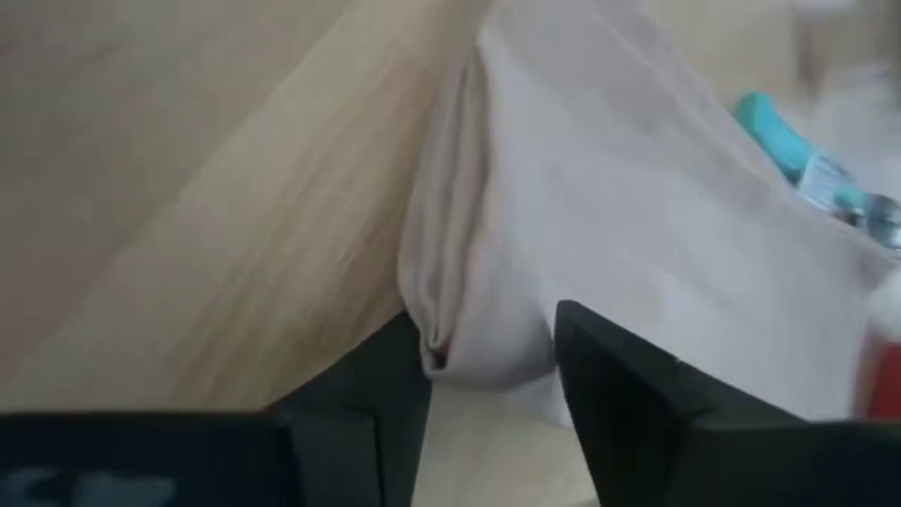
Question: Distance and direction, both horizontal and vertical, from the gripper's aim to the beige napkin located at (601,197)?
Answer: Right: 0.034 meters, up: 0.024 meters.

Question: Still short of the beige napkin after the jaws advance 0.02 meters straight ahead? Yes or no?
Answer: Yes.

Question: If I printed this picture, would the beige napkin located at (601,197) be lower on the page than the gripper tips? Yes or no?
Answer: No.

